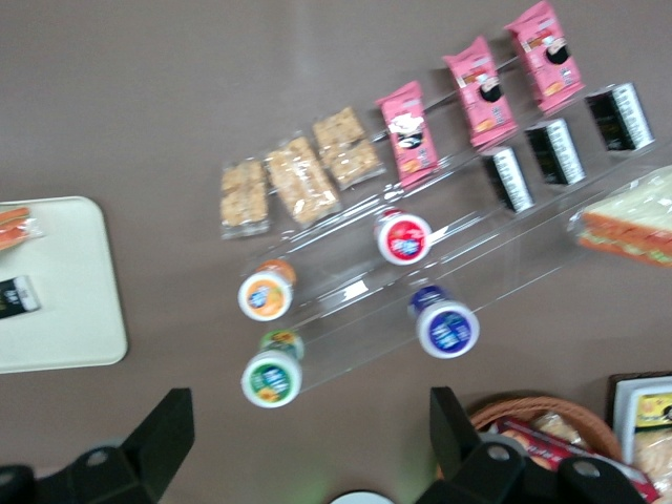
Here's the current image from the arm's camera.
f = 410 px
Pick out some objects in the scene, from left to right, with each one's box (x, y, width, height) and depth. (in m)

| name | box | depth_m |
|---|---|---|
| white tray | [0, 196, 127, 177] | 0.631 |
| cracker packet | [0, 205, 44, 45] | 0.588 |
| cracker packet | [220, 159, 50, 80] | 0.548 |
| clear acrylic display stand | [243, 94, 429, 298] | 0.628 |
| cracker packet | [266, 136, 75, 92] | 0.550 |
| cracker packet | [313, 106, 72, 84] | 0.545 |
| pink snack packet | [376, 81, 62, 106] | 0.524 |
| pink snack packet | [443, 37, 75, 113] | 0.519 |
| brown wicker basket | [470, 396, 153, 65] | 0.609 |
| red snack packet | [489, 417, 170, 86] | 0.572 |
| pink snack packet | [505, 0, 79, 114] | 0.503 |
| wrapped sandwich | [579, 166, 93, 101] | 0.394 |
| white tray | [613, 376, 59, 88] | 0.632 |

